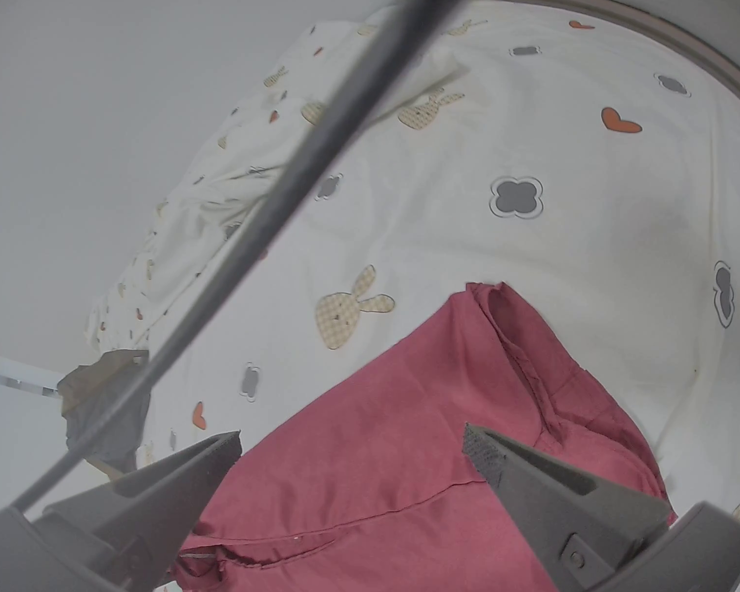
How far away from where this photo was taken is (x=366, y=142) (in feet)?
1.021

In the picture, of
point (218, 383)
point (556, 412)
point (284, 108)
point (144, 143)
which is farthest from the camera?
point (144, 143)

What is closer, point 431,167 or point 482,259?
point 482,259

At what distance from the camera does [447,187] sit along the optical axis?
0.223 metres

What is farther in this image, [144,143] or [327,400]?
[144,143]

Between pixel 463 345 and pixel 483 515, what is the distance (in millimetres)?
106

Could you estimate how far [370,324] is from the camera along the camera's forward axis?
217 millimetres

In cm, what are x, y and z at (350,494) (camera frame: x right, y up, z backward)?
(-1.3, -14.4, -15.4)

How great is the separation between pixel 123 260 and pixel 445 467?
138.8cm

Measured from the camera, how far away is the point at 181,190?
651 mm

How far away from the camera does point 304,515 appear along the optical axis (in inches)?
6.33

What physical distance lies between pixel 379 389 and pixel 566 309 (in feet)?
0.460

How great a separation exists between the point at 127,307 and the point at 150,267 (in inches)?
15.17

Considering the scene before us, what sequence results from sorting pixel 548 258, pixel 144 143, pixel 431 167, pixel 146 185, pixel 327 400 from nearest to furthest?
pixel 548 258, pixel 327 400, pixel 431 167, pixel 144 143, pixel 146 185

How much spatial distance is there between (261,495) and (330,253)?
257 mm

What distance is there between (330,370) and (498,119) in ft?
0.997

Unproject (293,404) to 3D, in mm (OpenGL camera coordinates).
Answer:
(-75, -108, -231)

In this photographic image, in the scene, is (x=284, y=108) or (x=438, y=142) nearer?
(x=438, y=142)

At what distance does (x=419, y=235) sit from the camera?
0.222m

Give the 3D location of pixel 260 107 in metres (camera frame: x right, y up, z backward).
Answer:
(-0.267, 0.478, -0.518)

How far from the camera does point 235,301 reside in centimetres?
35.0

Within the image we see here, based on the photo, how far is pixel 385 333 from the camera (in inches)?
8.13

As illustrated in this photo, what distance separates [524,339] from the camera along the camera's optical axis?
0.145m
